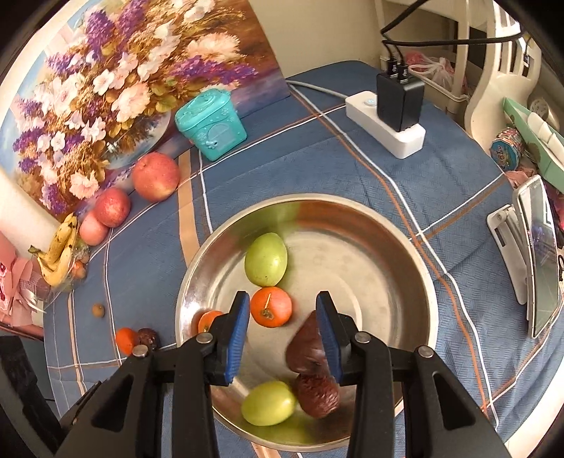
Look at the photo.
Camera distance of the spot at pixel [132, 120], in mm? 255 millimeters
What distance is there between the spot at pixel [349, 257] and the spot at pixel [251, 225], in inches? 3.9 inches
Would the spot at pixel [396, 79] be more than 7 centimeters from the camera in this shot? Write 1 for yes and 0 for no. 1
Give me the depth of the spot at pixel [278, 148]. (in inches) 10.6 inches
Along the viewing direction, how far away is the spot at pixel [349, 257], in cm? 19.2 centimeters
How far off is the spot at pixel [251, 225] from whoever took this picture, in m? 0.212 meters
